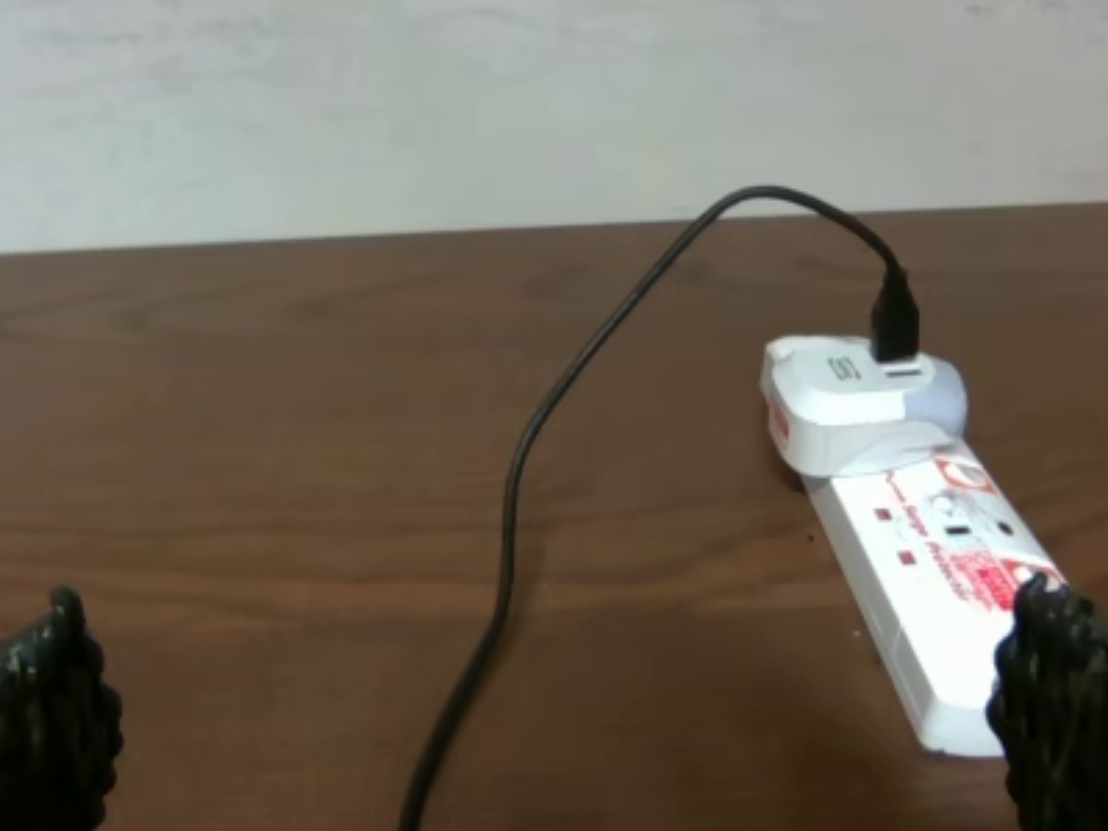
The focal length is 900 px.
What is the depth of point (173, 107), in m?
0.565
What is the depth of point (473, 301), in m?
0.526
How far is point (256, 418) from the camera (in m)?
0.433
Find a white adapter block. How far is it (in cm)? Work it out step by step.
Location: (939, 551)
Edge pixels: (869, 632), (1044, 554)
Size in the image = √((1044 − 869)² + (632 − 554)²) = 192 px
Actual size ≈ 6.4 cm
Depth = focal length × actual size / size in the image = 900 × 6.4 / 192 = 30.0 cm
